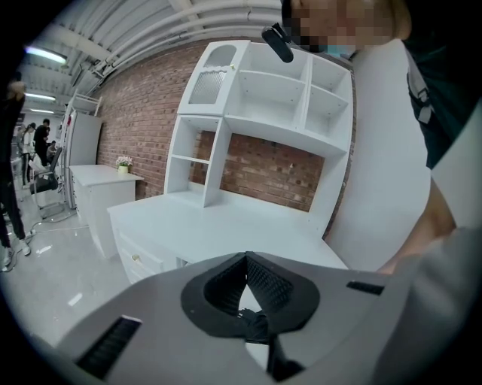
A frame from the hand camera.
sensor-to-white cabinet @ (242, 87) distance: 592 millimeters.
